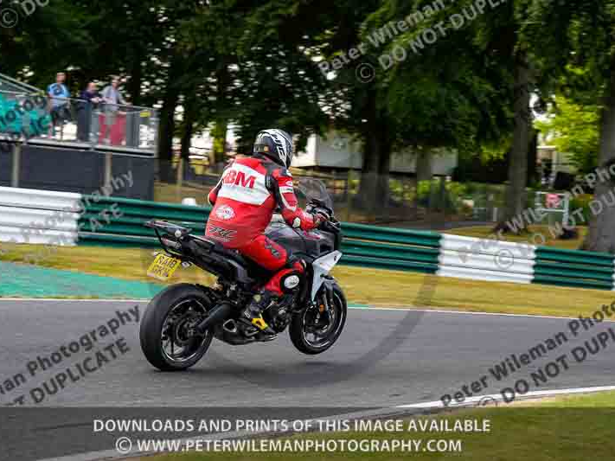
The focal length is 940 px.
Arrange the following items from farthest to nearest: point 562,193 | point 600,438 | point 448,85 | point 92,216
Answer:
point 562,193 → point 448,85 → point 92,216 → point 600,438

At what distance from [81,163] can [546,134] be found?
1576 inches

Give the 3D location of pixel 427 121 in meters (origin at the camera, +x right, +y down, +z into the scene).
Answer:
(3.48, -3.16, 27.37)

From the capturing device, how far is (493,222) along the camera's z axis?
31.2m

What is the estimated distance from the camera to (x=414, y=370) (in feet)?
26.6

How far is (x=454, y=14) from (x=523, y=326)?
40.1 ft

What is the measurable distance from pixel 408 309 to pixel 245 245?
613 centimetres

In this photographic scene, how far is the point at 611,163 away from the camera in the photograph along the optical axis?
24159mm

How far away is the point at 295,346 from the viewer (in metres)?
8.29

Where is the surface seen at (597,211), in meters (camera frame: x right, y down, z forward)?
(7.56, -0.50, 24.73)

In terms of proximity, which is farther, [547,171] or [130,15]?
[547,171]

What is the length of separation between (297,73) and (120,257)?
14.9m

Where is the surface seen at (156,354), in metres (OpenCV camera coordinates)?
(-1.11, 0.91, 6.90)

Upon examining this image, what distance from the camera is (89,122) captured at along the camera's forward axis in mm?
18185

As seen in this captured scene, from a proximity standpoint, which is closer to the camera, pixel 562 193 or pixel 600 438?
pixel 600 438

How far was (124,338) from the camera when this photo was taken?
834 cm

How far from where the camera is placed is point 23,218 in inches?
596

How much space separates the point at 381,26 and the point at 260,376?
1842 cm

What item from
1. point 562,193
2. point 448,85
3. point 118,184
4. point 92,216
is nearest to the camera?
point 92,216

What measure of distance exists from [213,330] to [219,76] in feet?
78.5

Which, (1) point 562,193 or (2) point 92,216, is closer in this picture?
(2) point 92,216

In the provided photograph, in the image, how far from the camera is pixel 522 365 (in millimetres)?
8775

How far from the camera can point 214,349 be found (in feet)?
27.3
